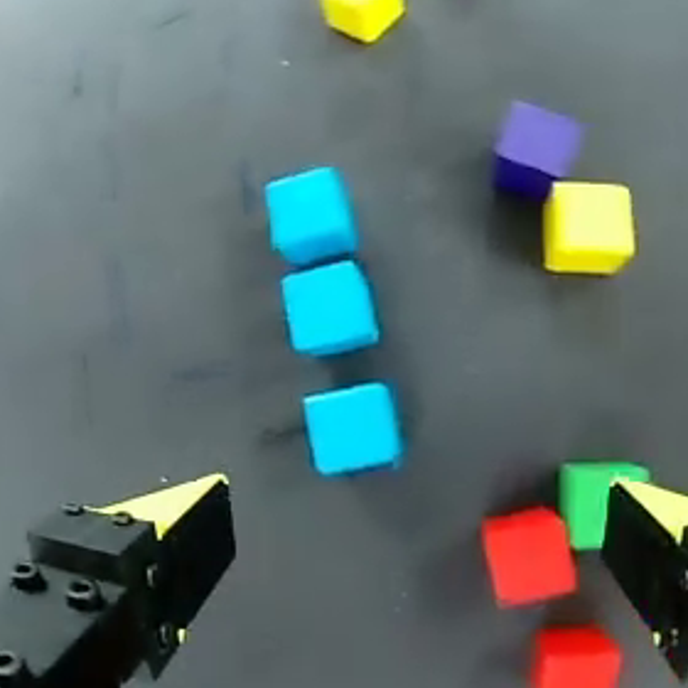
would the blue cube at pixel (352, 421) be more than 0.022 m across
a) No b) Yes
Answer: b)
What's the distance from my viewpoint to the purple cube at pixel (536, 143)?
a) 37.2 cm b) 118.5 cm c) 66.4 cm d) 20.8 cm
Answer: d)
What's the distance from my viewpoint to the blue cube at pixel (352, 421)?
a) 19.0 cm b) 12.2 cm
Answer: a)
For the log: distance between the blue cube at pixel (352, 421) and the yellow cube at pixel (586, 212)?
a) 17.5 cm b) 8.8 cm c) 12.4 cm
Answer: c)
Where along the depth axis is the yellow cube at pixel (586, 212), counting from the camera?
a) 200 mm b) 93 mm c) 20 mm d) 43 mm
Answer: a)
